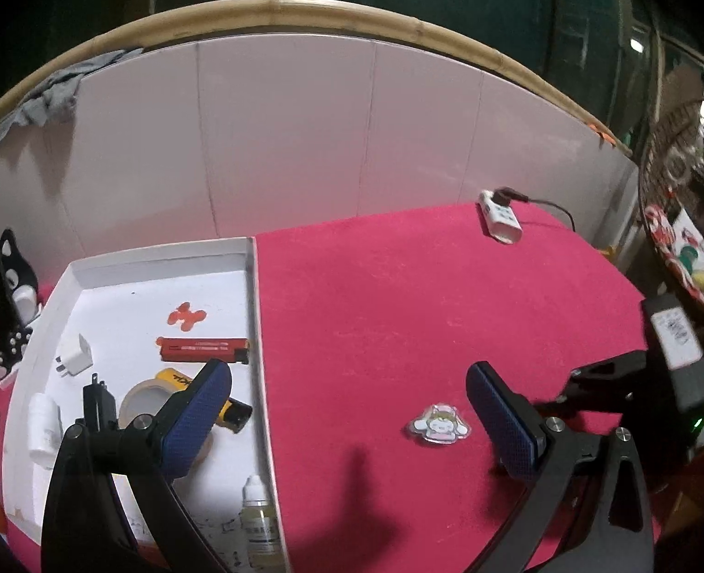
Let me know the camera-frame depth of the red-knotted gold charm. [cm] No red-knotted gold charm in view, so I can't say.
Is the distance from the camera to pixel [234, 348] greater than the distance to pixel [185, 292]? No.
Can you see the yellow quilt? No.
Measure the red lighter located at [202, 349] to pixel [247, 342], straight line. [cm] A straight line from the red lighter located at [202, 349] to pixel [247, 342] would be 3.8 cm long.
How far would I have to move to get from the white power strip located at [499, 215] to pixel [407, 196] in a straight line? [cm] Measured in 3D, the distance from the white power strip located at [499, 215] to pixel [407, 196] is 14.5 cm.
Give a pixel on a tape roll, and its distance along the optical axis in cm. [144, 397], 12.8 cm
